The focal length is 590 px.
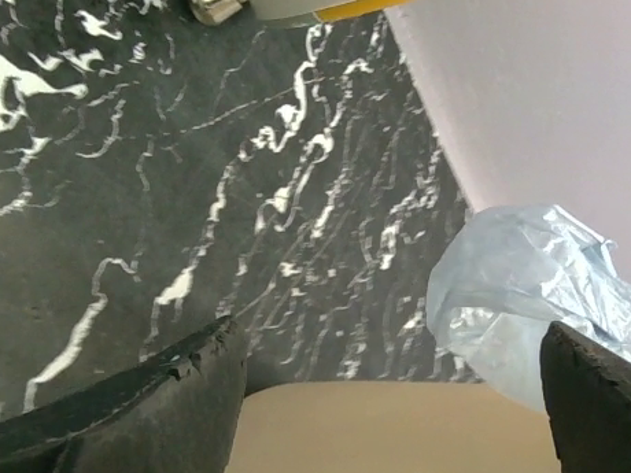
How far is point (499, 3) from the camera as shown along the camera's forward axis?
0.543 meters

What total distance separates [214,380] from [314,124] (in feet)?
1.143

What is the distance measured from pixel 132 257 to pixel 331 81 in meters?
0.236

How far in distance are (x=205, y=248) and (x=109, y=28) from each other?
12.4 centimetres

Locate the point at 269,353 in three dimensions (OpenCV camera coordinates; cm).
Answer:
(-2.9, 7.7, 39.7)

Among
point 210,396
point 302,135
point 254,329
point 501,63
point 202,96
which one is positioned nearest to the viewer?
point 210,396

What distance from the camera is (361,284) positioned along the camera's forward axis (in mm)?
501

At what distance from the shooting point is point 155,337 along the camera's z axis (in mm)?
323

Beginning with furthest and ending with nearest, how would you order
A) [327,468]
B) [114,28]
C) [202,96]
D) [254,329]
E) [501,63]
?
[501,63] → [254,329] → [202,96] → [114,28] → [327,468]

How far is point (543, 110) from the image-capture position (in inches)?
24.18

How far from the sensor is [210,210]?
362 mm

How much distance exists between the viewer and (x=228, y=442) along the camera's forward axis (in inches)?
5.39

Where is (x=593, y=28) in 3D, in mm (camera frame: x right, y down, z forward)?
(258, -194, 526)

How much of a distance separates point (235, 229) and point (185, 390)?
0.882 ft

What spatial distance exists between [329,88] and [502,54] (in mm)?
215

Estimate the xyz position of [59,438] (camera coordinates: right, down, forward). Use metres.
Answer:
(-0.032, 0.026, 0.079)

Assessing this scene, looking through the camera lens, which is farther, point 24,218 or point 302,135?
point 302,135

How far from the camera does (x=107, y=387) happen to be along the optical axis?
0.103m

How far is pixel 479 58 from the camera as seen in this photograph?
1.949 feet

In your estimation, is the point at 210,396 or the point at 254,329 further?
the point at 254,329

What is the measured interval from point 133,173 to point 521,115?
454mm

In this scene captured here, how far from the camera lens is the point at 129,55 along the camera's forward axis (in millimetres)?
321

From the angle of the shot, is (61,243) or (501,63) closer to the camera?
(61,243)
